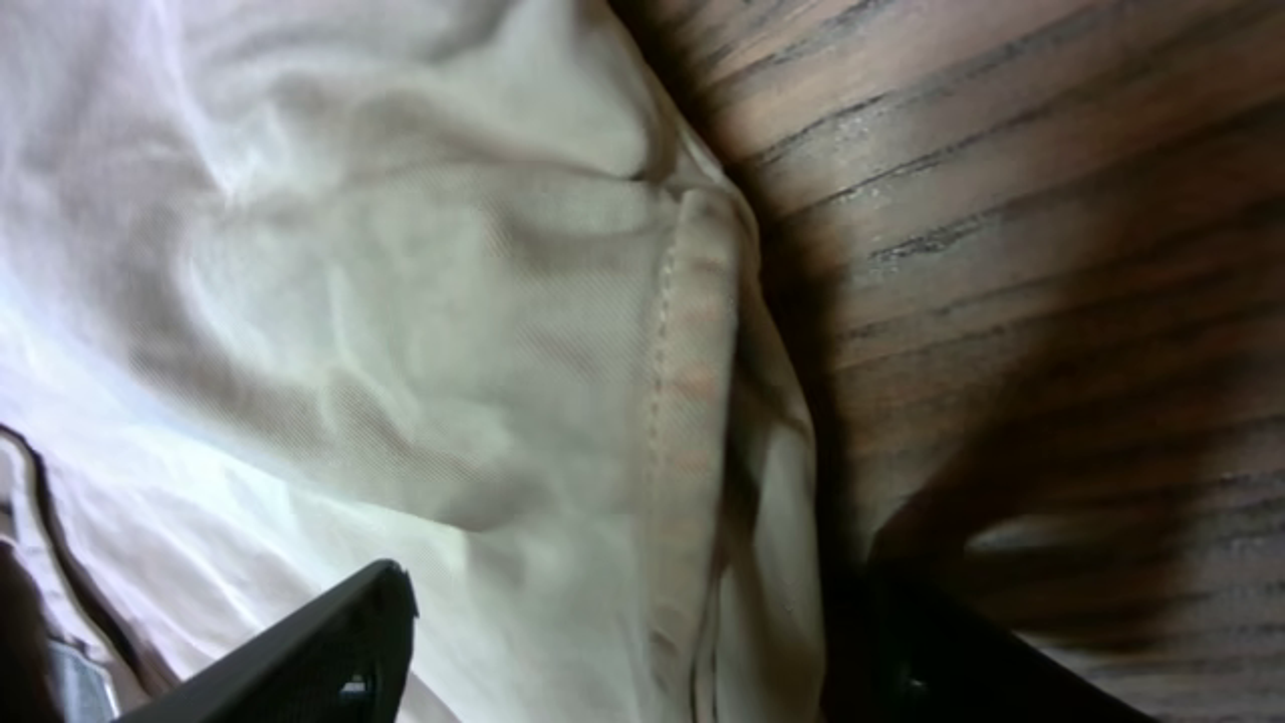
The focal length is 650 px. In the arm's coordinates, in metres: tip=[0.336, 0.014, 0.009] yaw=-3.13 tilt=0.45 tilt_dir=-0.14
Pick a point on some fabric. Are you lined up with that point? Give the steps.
Fabric: at (390, 334)
Where the gripper would land: (687, 524)
Gap right in the image: about -0.058 m
Gap up in the image: about 0.028 m
Image right, in the arm's axes = (cos(yaw), sin(yaw)) = (cos(-3.13), sin(-3.13)) = (-1.000, -0.012)
Image up, in the arm's axes = (-sin(yaw), cos(yaw)) = (0.012, -1.000)
Move = gap right * image right + gap up * image up = -0.058 * (-1.000, -0.012) + 0.028 * (0.012, -1.000) = (0.058, -0.027) m
Goal = tip + move = (0.336, 0.014) + (0.058, -0.027) = (0.394, -0.013) m
Distance to move = sqrt(0.058^2 + (-0.027)^2) = 0.064 m
Lined up (within 0.02 m)? 0.064 >= 0.02, so no
